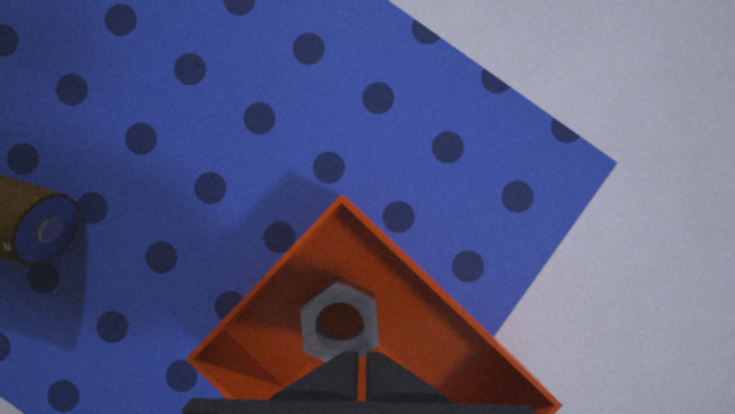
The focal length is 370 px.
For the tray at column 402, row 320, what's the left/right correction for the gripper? Right: 19 mm.
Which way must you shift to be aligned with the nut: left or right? Left.
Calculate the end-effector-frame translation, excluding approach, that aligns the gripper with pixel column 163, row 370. Left: 96 mm, then down: 16 mm.
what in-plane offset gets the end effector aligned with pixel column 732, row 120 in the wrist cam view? Right: 176 mm, then up: 103 mm.
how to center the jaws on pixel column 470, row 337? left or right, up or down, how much Right: 50 mm, then up: 1 mm.
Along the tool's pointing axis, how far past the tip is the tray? 22 mm.
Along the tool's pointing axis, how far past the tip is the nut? 12 mm.
